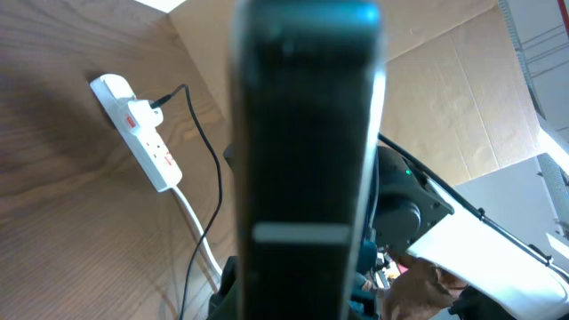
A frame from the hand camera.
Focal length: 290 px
### Looking at this photo, is the surface at (529, 228) farther from the camera than the surface at (544, 143)? Format: JSON
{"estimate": true}

### Estimate the real-world distance between the surface at (81, 24) and the surface at (544, 143). [cm] A rough figure will do. Format: JSON
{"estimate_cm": 109}

### What's the distance from my viewpoint to the surface at (375, 196) (cm)? A rough figure will do. Format: JSON
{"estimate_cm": 22}

### Identify whichever of the surface at (81, 24) and the surface at (519, 252) lies farther from the camera. Format: JSON
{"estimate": "surface at (81, 24)"}

### Of the surface at (4, 263) and the surface at (81, 31), which has the smaller depth? Format: JSON
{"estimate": "surface at (4, 263)"}

